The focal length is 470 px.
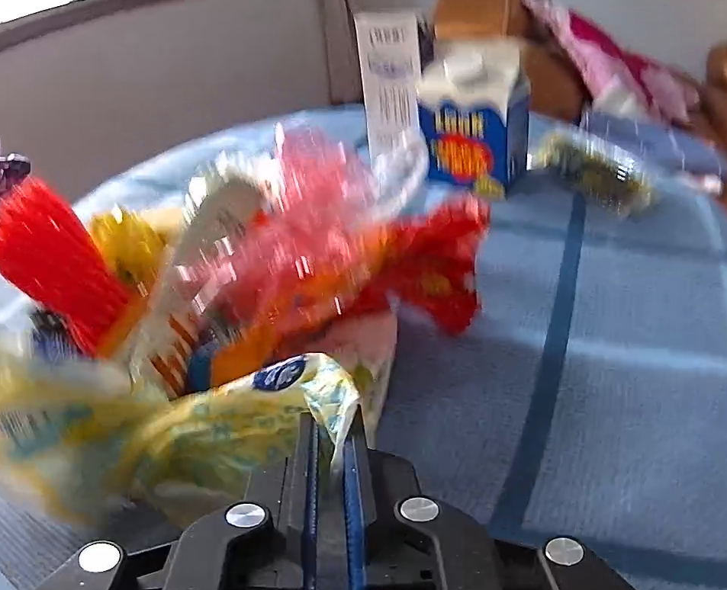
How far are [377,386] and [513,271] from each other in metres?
0.12

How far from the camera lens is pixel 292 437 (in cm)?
11.9

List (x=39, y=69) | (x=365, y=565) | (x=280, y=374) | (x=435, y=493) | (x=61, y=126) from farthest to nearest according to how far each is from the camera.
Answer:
(x=61, y=126)
(x=39, y=69)
(x=435, y=493)
(x=280, y=374)
(x=365, y=565)

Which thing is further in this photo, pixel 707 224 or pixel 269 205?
pixel 707 224

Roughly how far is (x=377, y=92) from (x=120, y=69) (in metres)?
1.43

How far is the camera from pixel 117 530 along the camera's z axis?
0.14 m

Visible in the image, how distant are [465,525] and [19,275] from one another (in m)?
0.19

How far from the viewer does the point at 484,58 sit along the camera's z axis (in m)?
0.31

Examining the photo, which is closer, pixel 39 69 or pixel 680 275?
pixel 680 275

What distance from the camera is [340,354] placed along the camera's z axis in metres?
0.20

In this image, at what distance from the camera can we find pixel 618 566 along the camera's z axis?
0.12 metres

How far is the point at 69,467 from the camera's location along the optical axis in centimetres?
11.1

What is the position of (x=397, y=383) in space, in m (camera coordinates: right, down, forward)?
(0.015, 0.038, 0.201)

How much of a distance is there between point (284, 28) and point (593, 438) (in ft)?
7.80

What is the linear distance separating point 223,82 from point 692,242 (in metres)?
1.95

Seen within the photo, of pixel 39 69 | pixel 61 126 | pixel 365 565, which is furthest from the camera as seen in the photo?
pixel 61 126

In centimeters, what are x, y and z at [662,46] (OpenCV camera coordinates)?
(157.7, -127.5, 182.3)

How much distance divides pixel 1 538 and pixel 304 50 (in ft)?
8.27

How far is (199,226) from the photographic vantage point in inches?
7.43

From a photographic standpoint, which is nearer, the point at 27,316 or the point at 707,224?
the point at 27,316

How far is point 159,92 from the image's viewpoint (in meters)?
1.53

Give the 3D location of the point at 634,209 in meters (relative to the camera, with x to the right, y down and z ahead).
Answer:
(0.202, -0.064, 0.305)

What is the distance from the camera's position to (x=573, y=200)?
0.33 metres
